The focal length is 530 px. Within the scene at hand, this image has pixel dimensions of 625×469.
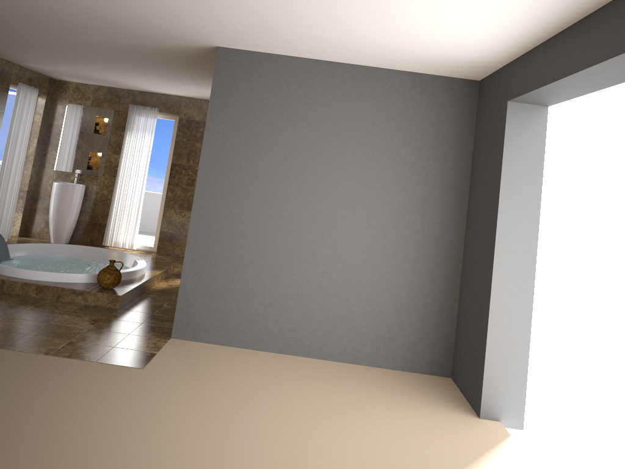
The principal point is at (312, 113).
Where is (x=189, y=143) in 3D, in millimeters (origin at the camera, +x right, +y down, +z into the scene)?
(-1959, 479, 8402)

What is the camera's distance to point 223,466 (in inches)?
102

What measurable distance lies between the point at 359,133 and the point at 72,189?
5.30 metres

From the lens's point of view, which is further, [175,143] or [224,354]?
[175,143]

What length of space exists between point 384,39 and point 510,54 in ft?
2.94

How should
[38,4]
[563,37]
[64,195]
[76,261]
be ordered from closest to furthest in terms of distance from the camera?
[563,37] → [38,4] → [76,261] → [64,195]

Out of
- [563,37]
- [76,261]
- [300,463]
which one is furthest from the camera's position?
[76,261]

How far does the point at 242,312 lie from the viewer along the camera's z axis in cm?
439

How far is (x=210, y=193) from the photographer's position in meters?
4.52

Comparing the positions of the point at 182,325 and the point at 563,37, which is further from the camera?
the point at 182,325

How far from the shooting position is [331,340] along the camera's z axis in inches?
172

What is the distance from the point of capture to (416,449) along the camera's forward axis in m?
3.03

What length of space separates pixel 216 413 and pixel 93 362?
108 cm

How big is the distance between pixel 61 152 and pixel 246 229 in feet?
17.1

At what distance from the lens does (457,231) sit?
14.7 feet

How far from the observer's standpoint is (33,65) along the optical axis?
24.0 ft

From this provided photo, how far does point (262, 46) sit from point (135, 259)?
3.69m

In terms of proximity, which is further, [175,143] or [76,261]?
[175,143]

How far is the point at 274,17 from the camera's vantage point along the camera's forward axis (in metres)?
3.61

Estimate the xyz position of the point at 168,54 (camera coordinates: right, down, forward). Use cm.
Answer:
(-145, -59, 532)

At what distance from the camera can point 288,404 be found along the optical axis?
340 centimetres

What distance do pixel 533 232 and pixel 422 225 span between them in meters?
0.98

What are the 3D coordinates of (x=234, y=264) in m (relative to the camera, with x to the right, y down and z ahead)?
(-0.66, 1.28, 4.44)
